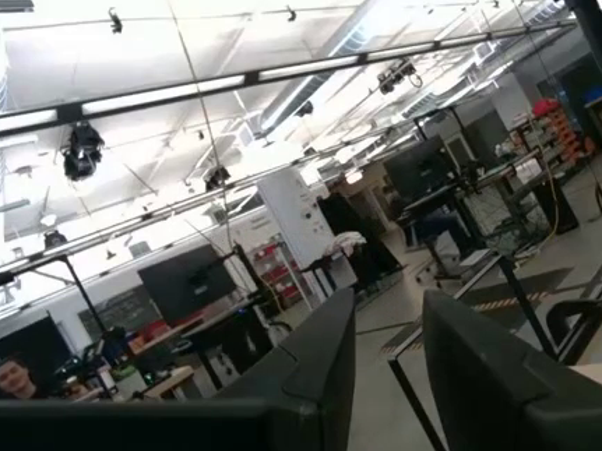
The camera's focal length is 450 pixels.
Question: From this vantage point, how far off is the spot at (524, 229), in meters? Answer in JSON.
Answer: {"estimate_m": 3.830}

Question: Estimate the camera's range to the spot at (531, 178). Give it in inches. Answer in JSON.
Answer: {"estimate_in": 147.6}

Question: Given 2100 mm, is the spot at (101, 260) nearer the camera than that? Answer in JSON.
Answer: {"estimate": false}

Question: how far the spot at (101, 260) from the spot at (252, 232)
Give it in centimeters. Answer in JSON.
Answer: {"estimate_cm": 150.3}

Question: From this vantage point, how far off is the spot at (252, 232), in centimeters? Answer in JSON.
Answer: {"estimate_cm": 493.5}

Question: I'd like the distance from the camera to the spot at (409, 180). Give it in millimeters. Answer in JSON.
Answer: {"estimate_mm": 3742}

